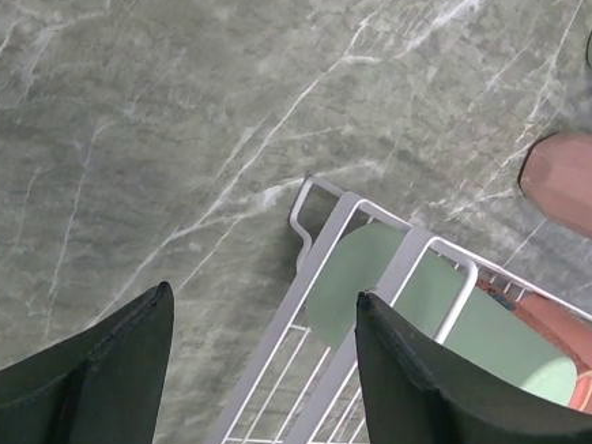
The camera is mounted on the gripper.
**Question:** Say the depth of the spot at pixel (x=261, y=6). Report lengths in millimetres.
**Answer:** 282

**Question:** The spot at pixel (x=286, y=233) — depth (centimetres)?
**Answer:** 35.1

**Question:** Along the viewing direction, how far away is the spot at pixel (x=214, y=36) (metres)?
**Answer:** 0.274

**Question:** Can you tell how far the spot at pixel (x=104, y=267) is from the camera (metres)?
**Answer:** 0.290

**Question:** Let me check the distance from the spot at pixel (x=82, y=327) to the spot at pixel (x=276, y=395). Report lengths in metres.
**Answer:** 0.171

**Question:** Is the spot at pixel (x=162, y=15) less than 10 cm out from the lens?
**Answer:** No

